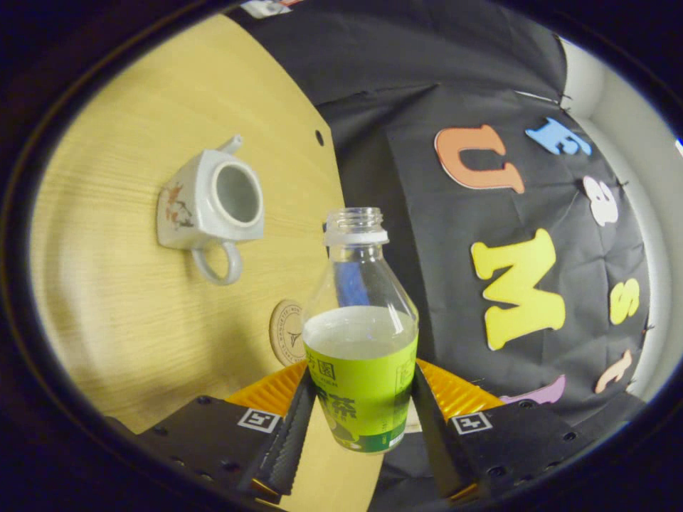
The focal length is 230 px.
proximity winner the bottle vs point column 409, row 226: the bottle
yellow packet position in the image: not in this picture
